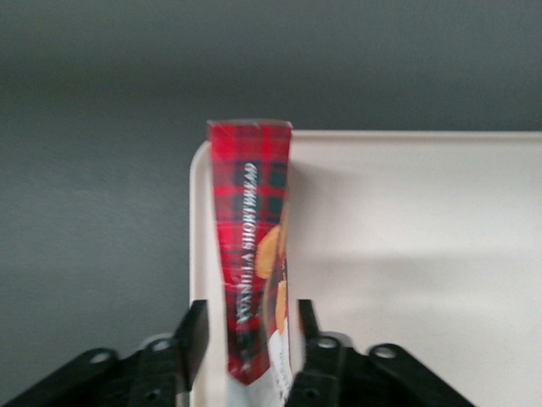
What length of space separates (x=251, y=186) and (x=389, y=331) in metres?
0.193

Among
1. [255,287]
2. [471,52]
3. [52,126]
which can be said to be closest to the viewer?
[255,287]

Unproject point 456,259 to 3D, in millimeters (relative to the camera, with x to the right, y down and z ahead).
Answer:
(150, 43, 269)

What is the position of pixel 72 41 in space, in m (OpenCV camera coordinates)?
(-0.162, -0.134, 0.263)

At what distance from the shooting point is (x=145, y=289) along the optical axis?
0.252 m

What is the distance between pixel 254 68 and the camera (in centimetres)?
27.0

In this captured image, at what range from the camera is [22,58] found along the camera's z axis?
260mm

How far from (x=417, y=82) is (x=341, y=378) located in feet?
0.842

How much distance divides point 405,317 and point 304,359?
0.616ft

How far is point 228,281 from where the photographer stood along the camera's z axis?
0.461 feet

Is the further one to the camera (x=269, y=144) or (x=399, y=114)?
(x=399, y=114)

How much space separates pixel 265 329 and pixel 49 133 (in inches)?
9.27

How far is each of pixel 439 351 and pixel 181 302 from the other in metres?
0.210

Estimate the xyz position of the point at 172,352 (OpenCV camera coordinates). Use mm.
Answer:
(-34, 49, 111)

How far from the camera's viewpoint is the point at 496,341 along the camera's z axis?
0.267 m

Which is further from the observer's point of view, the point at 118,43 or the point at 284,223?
the point at 118,43

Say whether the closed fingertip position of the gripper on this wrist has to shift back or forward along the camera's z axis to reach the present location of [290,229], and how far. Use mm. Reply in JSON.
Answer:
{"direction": "forward", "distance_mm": 98}

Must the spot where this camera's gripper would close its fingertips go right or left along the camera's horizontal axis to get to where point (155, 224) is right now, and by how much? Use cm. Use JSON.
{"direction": "left", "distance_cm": 8.0}

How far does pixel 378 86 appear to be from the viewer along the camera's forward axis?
0.898 ft

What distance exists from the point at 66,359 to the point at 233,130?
0.751 ft

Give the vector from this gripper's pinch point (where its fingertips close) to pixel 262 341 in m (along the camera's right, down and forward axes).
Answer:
(0.008, 0.006, -0.020)

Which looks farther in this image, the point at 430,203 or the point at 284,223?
the point at 430,203

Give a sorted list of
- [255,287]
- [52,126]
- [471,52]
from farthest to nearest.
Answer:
[471,52] > [52,126] > [255,287]

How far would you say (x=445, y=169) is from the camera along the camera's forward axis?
0.273 meters

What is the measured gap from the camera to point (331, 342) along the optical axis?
0.374ft

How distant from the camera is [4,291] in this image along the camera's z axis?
24.8 cm

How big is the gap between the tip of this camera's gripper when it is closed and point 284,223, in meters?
0.051
